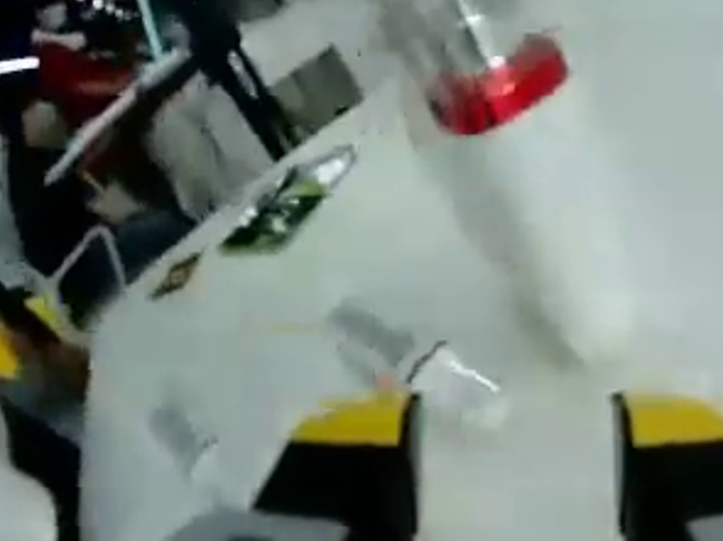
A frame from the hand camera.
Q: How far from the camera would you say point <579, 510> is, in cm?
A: 16.0 cm from the camera.
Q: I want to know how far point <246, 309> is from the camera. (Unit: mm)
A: Depth: 379 mm.
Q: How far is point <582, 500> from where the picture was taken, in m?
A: 0.162 m or so.
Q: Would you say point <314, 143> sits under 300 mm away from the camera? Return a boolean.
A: false
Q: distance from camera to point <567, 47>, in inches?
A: That's 21.0 in.
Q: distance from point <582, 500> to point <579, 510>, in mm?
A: About 4 mm, straight-line.
